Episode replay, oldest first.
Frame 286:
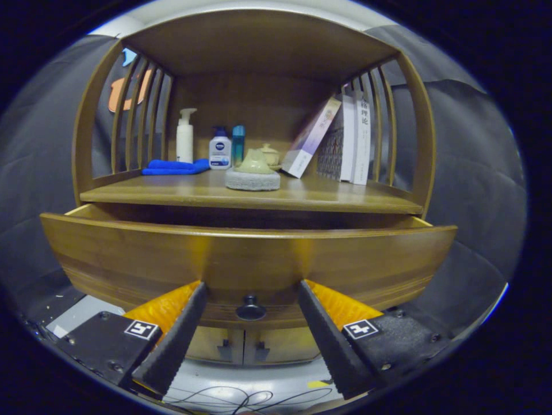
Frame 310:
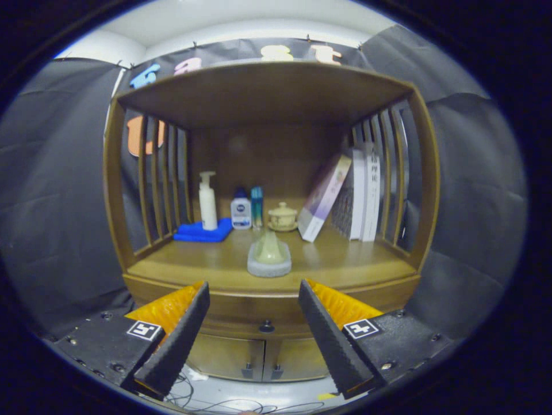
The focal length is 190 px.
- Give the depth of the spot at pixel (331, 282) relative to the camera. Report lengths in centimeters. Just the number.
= 25.3
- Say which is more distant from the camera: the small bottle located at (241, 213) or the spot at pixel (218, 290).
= small bottle located at (241, 213)
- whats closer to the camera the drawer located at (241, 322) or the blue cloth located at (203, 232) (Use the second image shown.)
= drawer
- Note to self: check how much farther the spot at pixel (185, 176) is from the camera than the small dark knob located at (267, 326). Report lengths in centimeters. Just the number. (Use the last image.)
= 29.6
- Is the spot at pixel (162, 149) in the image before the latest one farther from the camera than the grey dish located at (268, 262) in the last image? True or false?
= True.
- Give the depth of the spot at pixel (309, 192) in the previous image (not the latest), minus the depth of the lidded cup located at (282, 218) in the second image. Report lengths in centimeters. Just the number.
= -24.8
